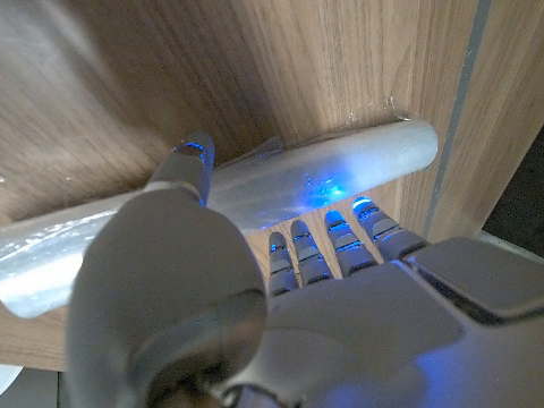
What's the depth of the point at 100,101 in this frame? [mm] 118 millimeters
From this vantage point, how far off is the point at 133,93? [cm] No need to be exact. 12 centimeters
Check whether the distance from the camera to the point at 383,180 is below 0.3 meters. yes
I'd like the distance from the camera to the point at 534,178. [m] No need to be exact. 0.65 meters
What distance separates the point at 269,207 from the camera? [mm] 154 millimeters
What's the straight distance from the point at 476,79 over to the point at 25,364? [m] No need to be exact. 0.48 meters
